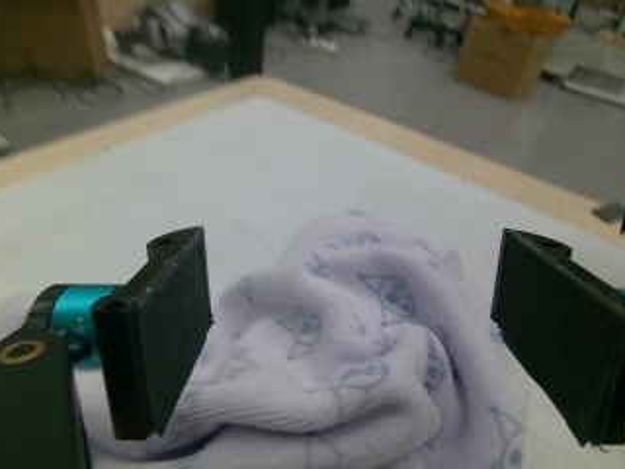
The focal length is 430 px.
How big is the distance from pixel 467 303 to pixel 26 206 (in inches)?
11.53

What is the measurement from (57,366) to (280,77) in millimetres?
2417

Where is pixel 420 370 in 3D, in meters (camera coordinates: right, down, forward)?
(0.038, 0.048, 0.150)

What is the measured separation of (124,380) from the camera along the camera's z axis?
0.217ft

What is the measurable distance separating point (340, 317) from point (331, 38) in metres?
3.188

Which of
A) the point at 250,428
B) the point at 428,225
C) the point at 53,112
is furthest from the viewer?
the point at 53,112

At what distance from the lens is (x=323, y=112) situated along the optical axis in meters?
0.522

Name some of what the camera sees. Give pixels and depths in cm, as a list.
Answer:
- cloth (356, 342): 15.9 cm

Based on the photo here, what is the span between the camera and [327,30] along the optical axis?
3.153 meters

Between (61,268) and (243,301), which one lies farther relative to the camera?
(61,268)

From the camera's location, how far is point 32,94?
180.0cm

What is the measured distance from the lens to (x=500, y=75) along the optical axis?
8.054 ft

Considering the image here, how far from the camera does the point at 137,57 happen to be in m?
2.210

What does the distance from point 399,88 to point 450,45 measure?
1.197 metres

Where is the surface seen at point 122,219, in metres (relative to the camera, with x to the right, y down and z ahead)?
(-0.132, -0.010, 0.294)

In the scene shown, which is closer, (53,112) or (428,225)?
(428,225)

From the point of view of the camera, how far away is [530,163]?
1883 mm

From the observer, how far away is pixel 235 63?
4.197 ft
